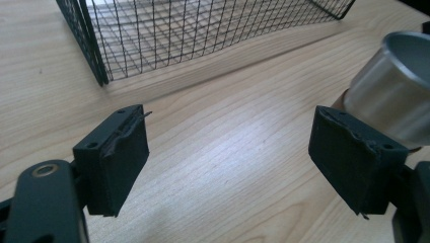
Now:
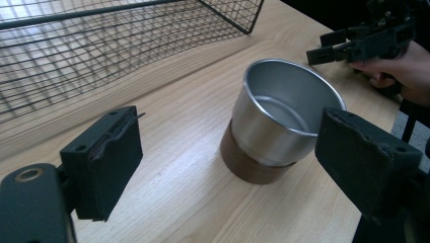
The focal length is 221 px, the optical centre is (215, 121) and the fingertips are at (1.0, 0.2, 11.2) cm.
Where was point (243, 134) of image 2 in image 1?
[367, 106]
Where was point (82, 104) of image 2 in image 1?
[190, 69]
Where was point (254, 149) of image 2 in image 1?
[375, 123]
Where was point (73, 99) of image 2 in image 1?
[182, 64]
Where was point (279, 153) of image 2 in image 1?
[408, 128]
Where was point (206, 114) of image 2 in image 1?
[304, 93]
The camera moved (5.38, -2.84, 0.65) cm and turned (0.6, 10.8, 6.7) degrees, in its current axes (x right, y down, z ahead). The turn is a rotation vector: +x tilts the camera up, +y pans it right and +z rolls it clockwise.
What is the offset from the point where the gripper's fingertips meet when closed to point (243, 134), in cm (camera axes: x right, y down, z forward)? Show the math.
Same point in image 1: (367, 106)
Lens distortion: small
Without the rotation = (367, 106) rotated by (-0.6, -10.8, -6.7) degrees = (310, 96)
Disparity in x = 310 − 243 = 67 px
Pixels from centre = 310 − 215 = 95 px
Depth = (focal length × move right − pixels from centre × move ahead) ÷ disparity = (221 × 5.38 − 95 × 0.65) ÷ 67 = (1188.98 − 61.75) ÷ 67 = 1127.23 ÷ 67 = 16.8 cm
Right of the camera = (x − centre x) × depth ÷ focal length = (243 − 215) × 16.8 ÷ 221 = 2.1 cm
Down from the camera = (y − centre y) × depth ÷ focal length = (134 − 121) × 16.8 ÷ 221 = 1.0 cm
Offset = (right, down, depth) − fingertips = (2.1, 1.0, 16.8) − (1.0, 0.2, 11.2) = (1.1, 0.8, 5.6) cm
Is that point where the fingertips would close? no
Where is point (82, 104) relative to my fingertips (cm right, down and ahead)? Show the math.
Same point in image 1: (190, 69)
Lens distortion: small
Without the rotation = (190, 69) rotated by (-0.6, -10.8, -6.7) degrees = (140, 75)
Disparity in x = 140 − 82 = 58 px
Pixels from centre = 140 − 215 = -75 px
Depth = (focal length × move right − pixels from centre × move ahead) ÷ disparity = (221 × 5.38 − (-75) × 0.65) ÷ 58 = (1188.98 − (-48.75)) ÷ 58 = 1237.73 ÷ 58 = 21.3 cm
Right of the camera = (x − centre x) × depth ÷ focal length = (82 − 215) × 21.3 ÷ 221 = -12.8 cm
Down from the camera = (y − centre y) × depth ÷ focal length = (104 − 121) × 21.3 ÷ 221 = -1.6 cm
Offset = (right, down, depth) − fingertips = (-12.8, -1.6, 21.3) − (1.0, 0.2, 11.2) = (-13.8, -1.8, 10.1) cm
Is that point where the fingertips would close? no
